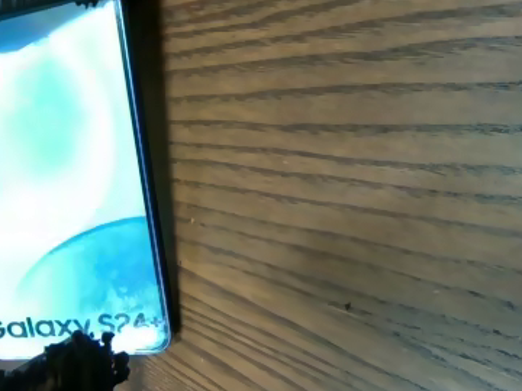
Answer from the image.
Aligning the claw with the phone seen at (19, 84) in the gripper frame takes 10.4 centimeters left and 3.8 centimeters up.
